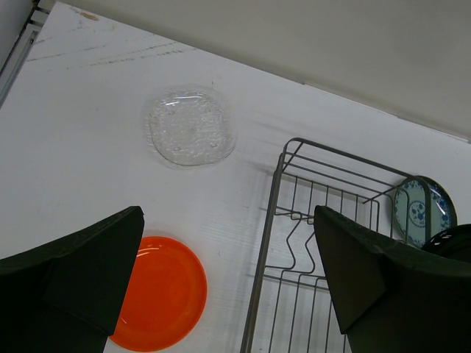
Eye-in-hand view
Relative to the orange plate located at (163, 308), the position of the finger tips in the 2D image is higher.
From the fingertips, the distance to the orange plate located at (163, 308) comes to 318 millimetres.
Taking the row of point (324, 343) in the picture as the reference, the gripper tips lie above it.
